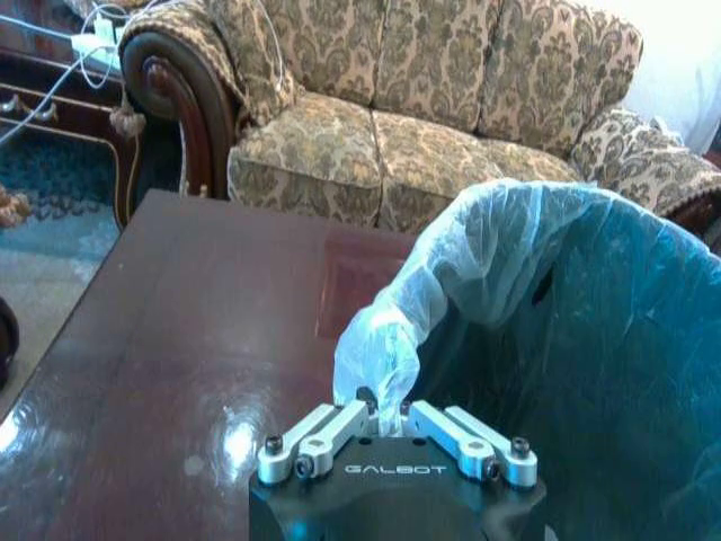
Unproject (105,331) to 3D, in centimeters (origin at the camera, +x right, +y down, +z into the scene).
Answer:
(-39.8, 7.0, 55.2)

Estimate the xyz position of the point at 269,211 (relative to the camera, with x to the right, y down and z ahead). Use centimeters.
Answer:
(-22.6, -10.6, 85.8)

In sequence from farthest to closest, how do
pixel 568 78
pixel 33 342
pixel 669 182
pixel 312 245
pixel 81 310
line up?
pixel 568 78 > pixel 669 182 > pixel 33 342 > pixel 312 245 > pixel 81 310

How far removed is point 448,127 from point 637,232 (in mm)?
1593

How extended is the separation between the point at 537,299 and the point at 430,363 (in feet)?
0.282

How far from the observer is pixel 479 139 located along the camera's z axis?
5.897ft

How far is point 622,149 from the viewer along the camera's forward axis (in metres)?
1.650

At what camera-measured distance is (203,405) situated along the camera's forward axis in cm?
50.8

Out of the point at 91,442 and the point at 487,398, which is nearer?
the point at 487,398

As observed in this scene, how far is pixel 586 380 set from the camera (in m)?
0.269

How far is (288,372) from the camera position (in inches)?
22.65

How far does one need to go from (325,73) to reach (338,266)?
3.513ft

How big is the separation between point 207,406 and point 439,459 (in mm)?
459

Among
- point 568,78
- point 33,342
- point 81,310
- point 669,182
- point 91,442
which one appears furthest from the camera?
point 568,78

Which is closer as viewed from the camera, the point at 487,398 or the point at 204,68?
the point at 487,398

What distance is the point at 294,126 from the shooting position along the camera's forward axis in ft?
4.317

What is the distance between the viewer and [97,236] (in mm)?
1406

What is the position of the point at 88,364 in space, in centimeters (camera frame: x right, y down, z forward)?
(-39.3, 9.9, 51.1)

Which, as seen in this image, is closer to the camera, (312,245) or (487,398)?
(487,398)

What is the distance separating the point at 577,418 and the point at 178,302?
0.594 metres

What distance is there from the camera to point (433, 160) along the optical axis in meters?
1.379

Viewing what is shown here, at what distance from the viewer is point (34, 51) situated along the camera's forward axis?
45.09 inches

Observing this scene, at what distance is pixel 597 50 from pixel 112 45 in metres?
2.010
